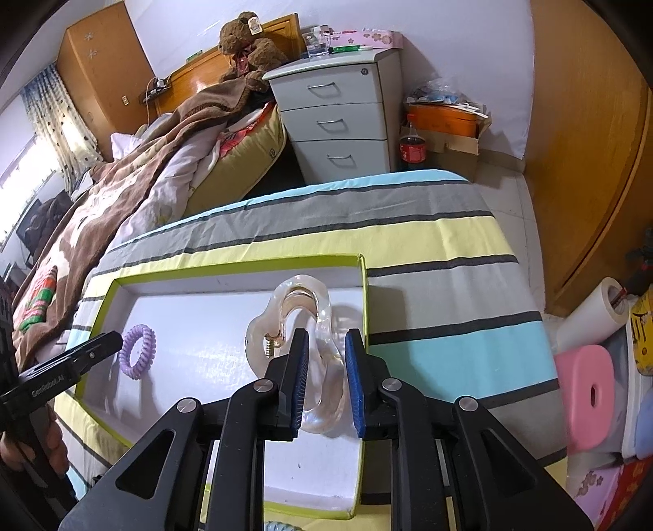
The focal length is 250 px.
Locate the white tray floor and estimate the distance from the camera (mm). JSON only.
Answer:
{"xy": [196, 326], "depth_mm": 188}

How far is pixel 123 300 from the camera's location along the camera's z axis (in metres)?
0.22

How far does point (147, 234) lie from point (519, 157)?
4.781 ft

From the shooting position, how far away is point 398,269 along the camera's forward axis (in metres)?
0.18

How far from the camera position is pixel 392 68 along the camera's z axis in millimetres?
673

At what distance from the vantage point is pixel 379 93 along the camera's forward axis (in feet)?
2.03

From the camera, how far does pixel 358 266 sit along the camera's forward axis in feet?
0.52

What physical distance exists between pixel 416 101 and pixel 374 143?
34.0cm

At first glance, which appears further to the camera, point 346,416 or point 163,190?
point 163,190

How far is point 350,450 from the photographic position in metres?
0.12

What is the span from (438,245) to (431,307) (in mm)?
55

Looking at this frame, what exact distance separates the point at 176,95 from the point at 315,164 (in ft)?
4.64

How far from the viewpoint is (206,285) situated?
199 millimetres

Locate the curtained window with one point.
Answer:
(44, 135)

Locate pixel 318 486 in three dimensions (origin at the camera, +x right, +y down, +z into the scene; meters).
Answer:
(-0.003, 0.121, 0.106)

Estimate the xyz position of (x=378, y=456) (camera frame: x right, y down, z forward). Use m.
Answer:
(0.030, 0.102, 0.112)

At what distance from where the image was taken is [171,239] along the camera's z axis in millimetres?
280

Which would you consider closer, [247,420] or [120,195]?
[247,420]

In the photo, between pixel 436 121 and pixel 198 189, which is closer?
pixel 198 189
